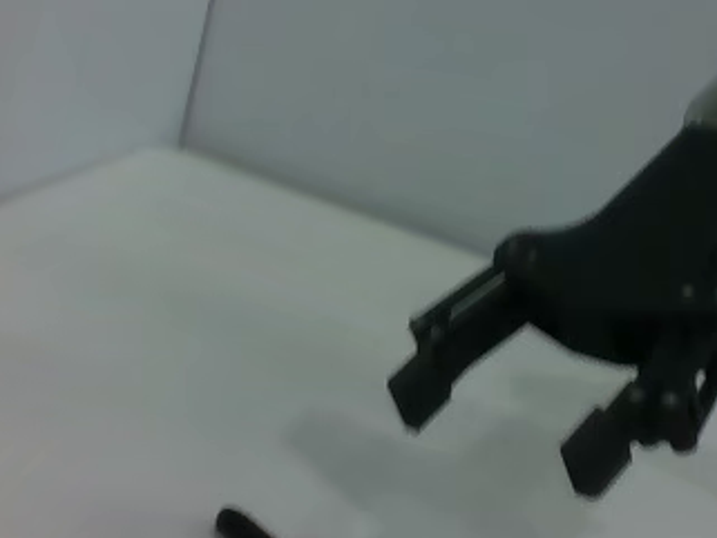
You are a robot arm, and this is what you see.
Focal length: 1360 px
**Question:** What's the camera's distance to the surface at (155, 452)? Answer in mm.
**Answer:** Roughly 553 mm.

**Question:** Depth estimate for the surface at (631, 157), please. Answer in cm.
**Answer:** Roughly 85.7 cm.

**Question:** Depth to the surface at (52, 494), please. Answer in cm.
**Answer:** Roughly 50.7 cm.

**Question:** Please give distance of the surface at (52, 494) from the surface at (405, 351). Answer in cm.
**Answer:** Roughly 25.1 cm.

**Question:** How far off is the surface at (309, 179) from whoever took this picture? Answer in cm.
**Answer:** Roughly 92.7 cm.

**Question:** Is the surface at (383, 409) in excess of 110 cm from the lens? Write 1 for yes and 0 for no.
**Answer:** 0

